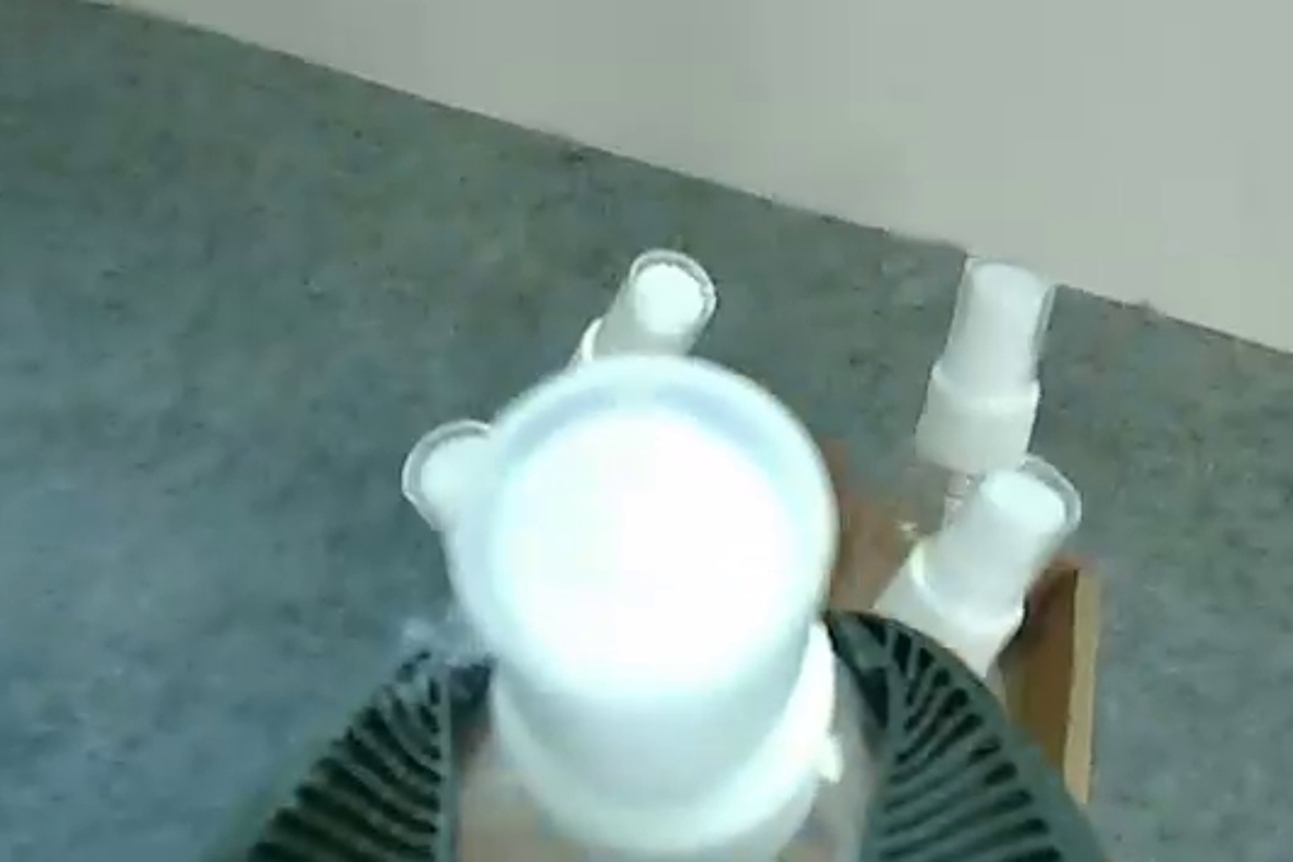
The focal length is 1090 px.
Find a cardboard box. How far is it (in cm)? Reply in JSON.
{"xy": [1048, 663], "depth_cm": 29.2}
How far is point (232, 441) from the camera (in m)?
0.355
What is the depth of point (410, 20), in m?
0.452
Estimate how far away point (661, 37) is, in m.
0.413
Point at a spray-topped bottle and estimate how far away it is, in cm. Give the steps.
Position in the image: (663, 305)
Opposite edges: (615, 296), (691, 349)
Span in pixels = √((691 - 615)² + (349 - 296)²) = 93 px
True span ≈ 1.8 cm
Distance from the camera = focal length · true span / span in pixels = 1090 · 1.8 / 93 = 21.1 cm
